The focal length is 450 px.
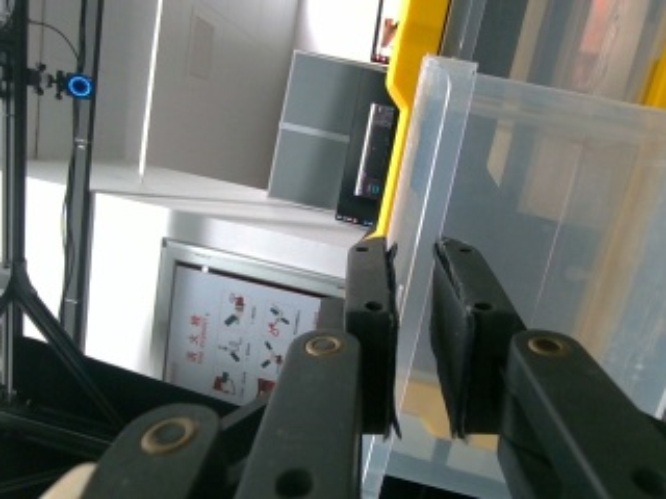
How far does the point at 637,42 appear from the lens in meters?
0.163

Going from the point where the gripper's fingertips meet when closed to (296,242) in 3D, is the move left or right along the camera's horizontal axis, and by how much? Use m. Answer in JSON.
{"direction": "left", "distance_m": 0.132}

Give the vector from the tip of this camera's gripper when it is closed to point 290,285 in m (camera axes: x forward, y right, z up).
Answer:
(1.375, -0.154, -0.111)

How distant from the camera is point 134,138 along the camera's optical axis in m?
2.300

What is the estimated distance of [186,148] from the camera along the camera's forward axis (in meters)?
2.571

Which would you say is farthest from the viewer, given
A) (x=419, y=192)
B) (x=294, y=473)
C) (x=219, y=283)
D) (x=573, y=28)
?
(x=219, y=283)

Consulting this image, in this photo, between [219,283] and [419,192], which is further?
[219,283]

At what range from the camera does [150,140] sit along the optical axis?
2.345 m

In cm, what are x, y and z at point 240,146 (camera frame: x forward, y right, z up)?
(302.9, -60.5, 68.0)

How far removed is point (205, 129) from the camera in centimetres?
269.7

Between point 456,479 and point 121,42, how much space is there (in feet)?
7.988

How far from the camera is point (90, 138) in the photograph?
4.956 ft

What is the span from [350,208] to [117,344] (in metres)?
0.957

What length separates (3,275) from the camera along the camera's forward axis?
1315 mm

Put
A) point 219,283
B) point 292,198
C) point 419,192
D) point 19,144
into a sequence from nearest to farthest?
point 419,192, point 19,144, point 219,283, point 292,198

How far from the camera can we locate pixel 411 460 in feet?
0.403

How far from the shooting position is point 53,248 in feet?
5.185

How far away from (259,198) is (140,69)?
88.5 centimetres

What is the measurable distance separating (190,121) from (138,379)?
165.0cm

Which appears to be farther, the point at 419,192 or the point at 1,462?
the point at 1,462

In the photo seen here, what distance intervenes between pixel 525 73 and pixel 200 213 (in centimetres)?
149.0

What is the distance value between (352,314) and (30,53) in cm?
158.5

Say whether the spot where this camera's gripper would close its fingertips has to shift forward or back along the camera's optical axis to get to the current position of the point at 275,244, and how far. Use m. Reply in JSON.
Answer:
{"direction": "forward", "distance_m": 1.370}

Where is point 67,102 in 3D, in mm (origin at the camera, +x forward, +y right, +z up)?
(1620, -914, 508)

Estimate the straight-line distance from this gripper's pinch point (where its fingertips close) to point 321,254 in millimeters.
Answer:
1343

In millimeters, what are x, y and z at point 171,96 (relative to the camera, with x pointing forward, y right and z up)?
(2442, -847, 808)

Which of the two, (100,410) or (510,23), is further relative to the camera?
(100,410)
